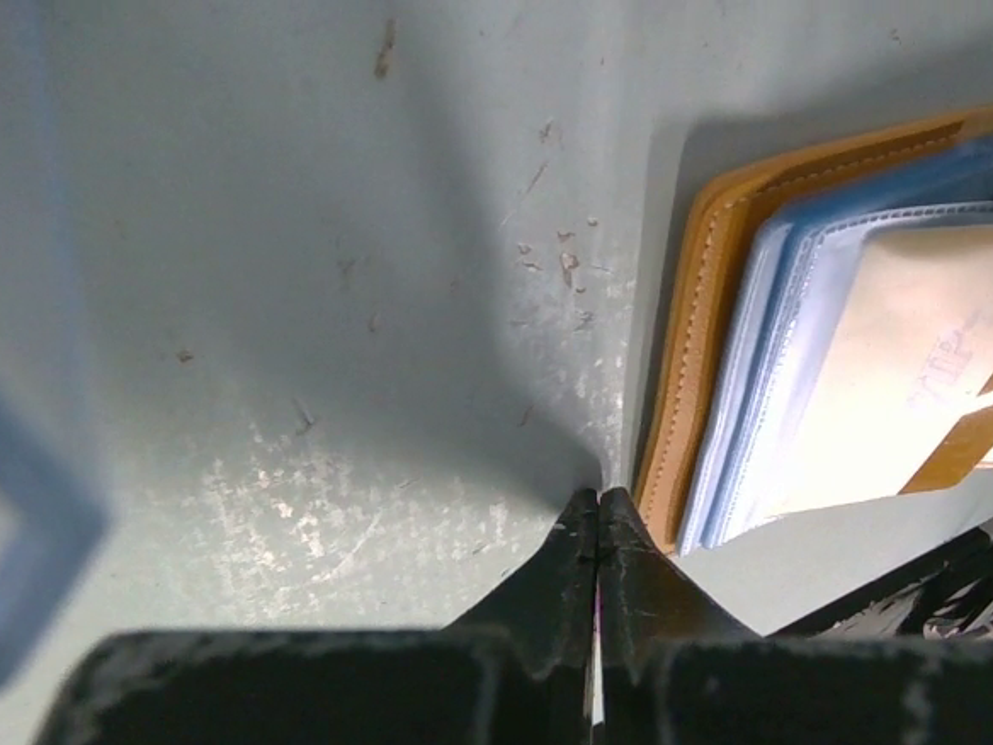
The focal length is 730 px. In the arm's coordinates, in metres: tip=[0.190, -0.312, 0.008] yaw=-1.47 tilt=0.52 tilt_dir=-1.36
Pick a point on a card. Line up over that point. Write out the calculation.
Card: at (934, 364)
Where the gripper would land: (593, 496)
Gap right in the picture ≈ 0.065 m
Gap up in the picture ≈ 0.024 m
Picture right, in the arm's axes = (cos(yaw), sin(yaw)) = (cos(-1.47), sin(-1.47)) = (0.101, -0.995)
Picture up, in the arm's axes = (-sin(yaw), cos(yaw)) = (0.995, 0.101)
Move = gap right * picture right + gap up * picture up = 0.065 * (0.101, -0.995) + 0.024 * (0.995, 0.101) = (0.030, -0.062) m
New position = tip + move = (0.190, -0.312) + (0.030, -0.062) = (0.220, -0.374) m
Distance to move = sqrt(0.030^2 + (-0.062)^2) = 0.069 m
Lined up before the move (within 0.02 m)? 0.069 >= 0.02, so no
